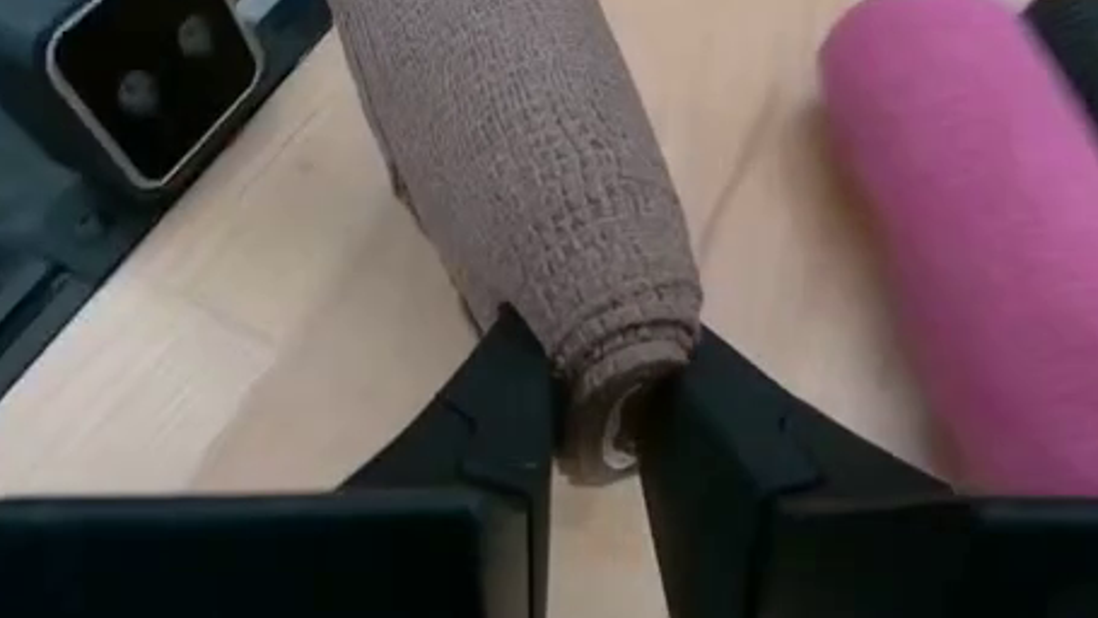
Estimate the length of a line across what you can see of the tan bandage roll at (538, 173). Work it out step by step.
Real size ≈ 3.5 cm
Endpoints: (417, 226), (647, 126)
Size in pixels = √((647 − 417)² + (226 − 126)²) = 251 px
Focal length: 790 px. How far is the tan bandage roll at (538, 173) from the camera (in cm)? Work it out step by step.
Distance from the camera = focal length × real size / size in pixels = 790 × 3.5 / 251 = 11.0 cm
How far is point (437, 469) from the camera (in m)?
0.062
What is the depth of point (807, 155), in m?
0.176
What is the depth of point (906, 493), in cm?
5.8
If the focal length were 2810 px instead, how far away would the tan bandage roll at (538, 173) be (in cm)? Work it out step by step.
Distance from the camera = focal length × real size / size in pixels = 2810 × 3.5 / 251 = 39.2 cm
